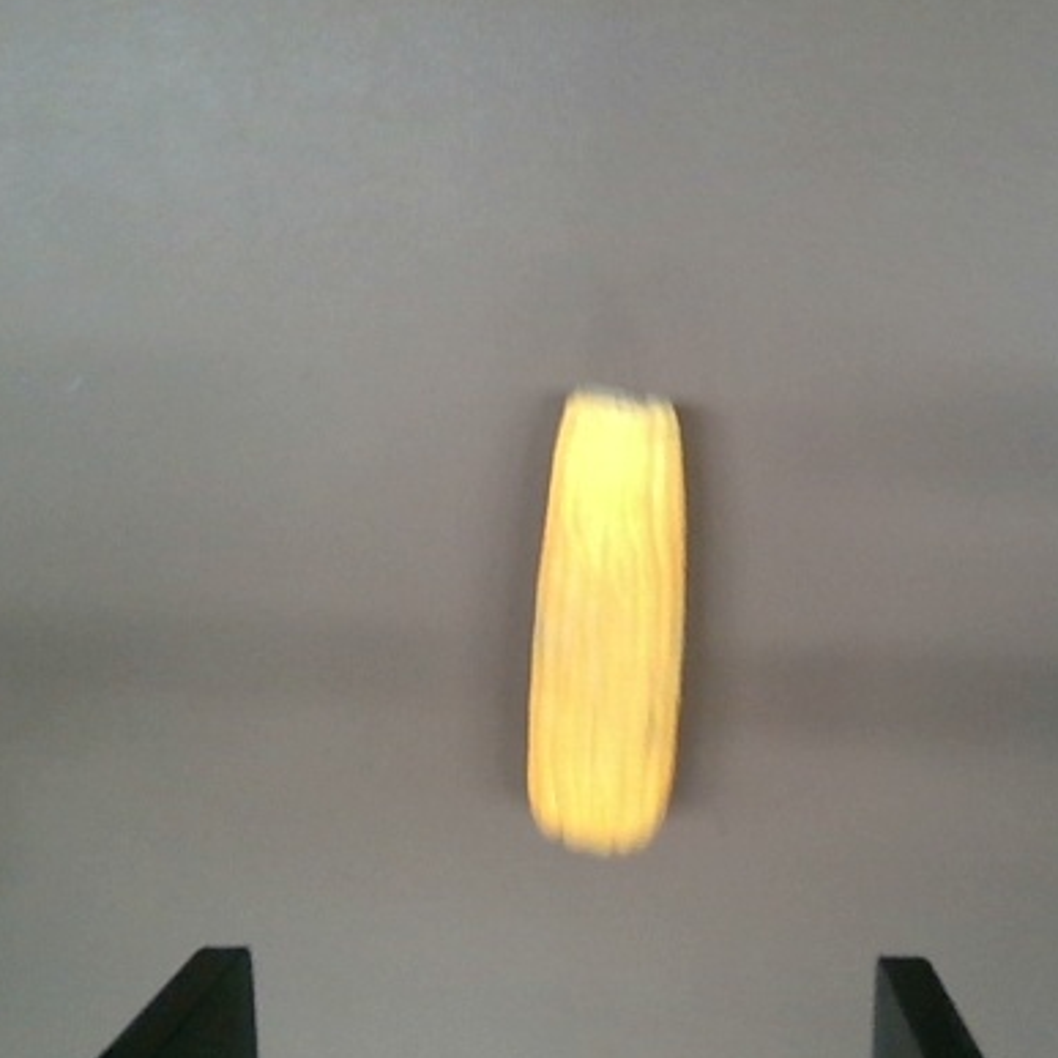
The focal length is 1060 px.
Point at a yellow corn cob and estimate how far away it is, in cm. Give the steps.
Location: (611, 605)
Opposite edges: (595, 851), (622, 395)
Span in pixels = sqrt((622 - 595)^2 + (851 - 395)^2) = 457 px
Real span ≈ 15.5 cm
Depth = focal length * real span / span in pixels = 1060 * 15.5 / 457 = 36.0 cm
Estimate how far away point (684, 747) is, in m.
0.392
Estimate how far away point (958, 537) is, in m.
0.361
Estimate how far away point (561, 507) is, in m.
0.330
